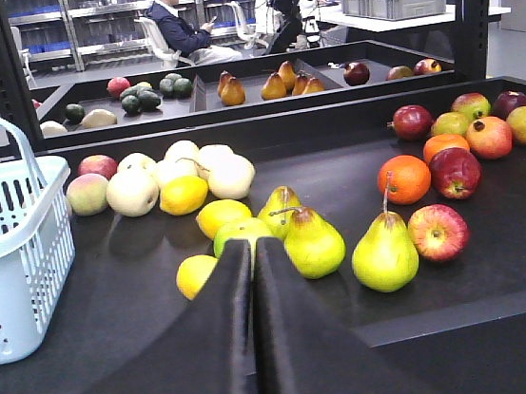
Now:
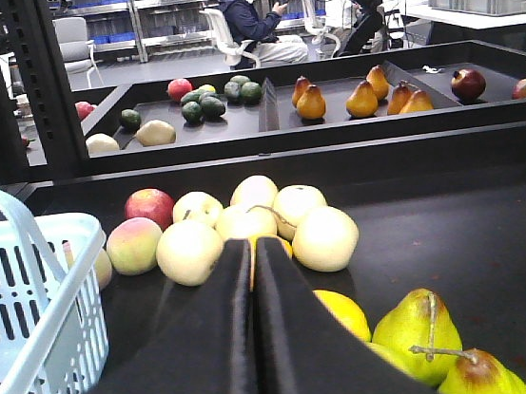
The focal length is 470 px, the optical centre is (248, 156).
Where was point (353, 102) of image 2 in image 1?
[266, 90]
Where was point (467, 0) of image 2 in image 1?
[372, 7]
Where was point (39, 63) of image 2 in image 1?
[1, 58]
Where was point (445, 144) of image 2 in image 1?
[327, 114]
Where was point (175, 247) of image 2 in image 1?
[120, 188]
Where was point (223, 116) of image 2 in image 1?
[158, 107]
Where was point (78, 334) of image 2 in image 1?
[55, 229]
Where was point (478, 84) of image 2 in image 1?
[364, 73]
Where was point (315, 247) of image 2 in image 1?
[222, 182]
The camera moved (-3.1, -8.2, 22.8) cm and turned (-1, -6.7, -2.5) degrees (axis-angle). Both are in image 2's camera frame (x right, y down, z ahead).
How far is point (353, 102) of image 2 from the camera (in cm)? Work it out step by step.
In image 1: (266, 90)
Lens distortion: small
With the camera's turn undone = (266, 90) rotated by (1, 6.7, 2.5) degrees = (325, 83)
Disparity in x = 325 − 353 = -28 px
Pixels from centre = 325 − 248 = 77 px
Depth = (focal length × move right − pixels from centre × move ahead) / disparity = (470 × (-3.1) − 77 × 22.8) / (-28) = (-1457 − 1755.6) / (-28) = -3212.6 / (-28) = 114.7 cm
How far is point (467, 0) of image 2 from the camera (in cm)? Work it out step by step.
In image 1: (372, 7)
Lens distortion: small
With the camera's turn undone = (372, 7) rotated by (1, 6.7, 2.5) degrees = (441, -1)
Disparity in x = 441 − 467 = -26 px
Pixels from centre = 441 − 248 = 193 px
Depth = (focal length × move right − pixels from centre × move ahead) / disparity = (470 × (-3.1) − 193 × 22.8) / (-26) = (-1457 − 4400.4) / (-26) = -5857.4 / (-26) = 225.3 cm
